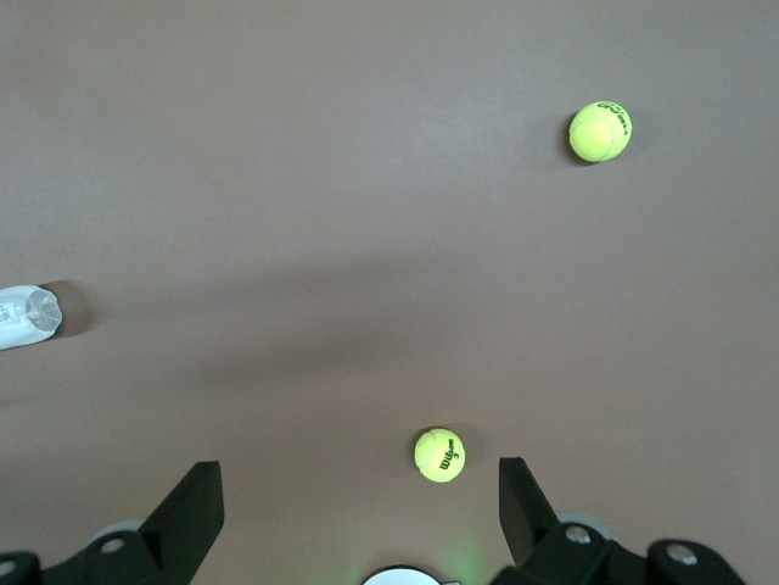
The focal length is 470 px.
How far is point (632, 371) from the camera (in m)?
0.643
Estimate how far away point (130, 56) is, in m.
0.565
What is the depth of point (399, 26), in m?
0.554
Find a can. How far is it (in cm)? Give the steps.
Location: (28, 317)
Opposite edges: (31, 285), (31, 344)
Span in the image = 344 - 285 = 59 px
Physical span: about 7.5 cm
Depth = focal length * physical span / span in the image = 470 * 7.5 / 59 = 59.7 cm
